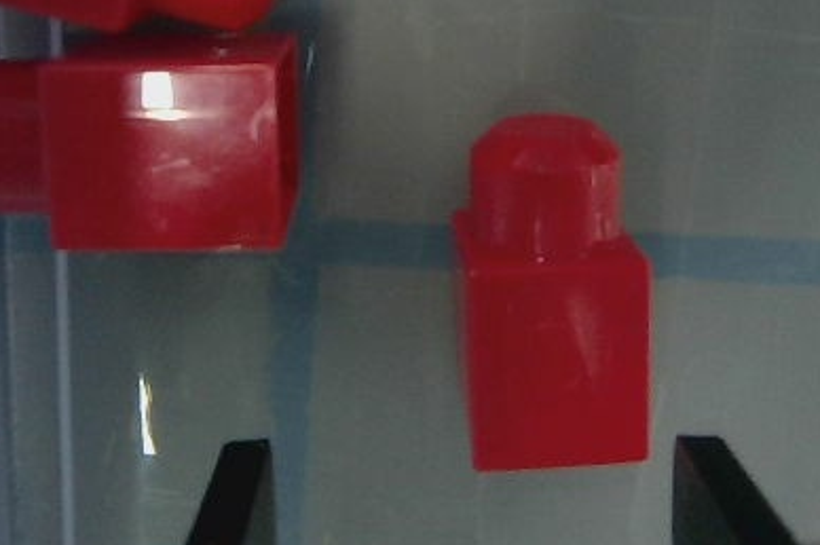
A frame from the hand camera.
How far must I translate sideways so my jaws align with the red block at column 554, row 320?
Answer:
1.4 centimetres right
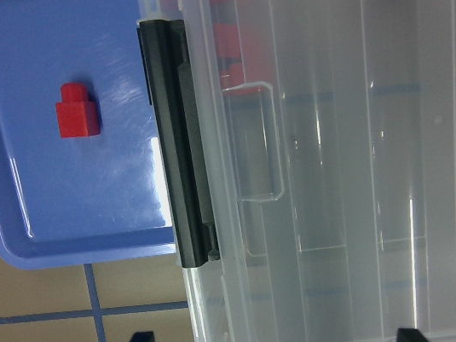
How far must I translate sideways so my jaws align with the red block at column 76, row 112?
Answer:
18.8 centimetres left
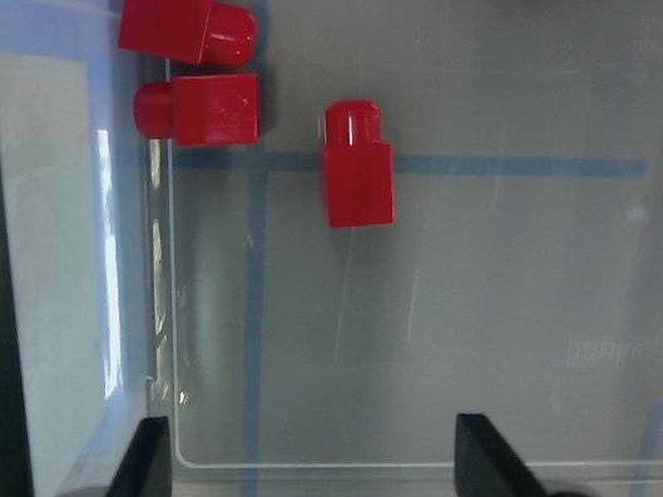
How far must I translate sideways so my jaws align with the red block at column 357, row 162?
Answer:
2.8 centimetres right
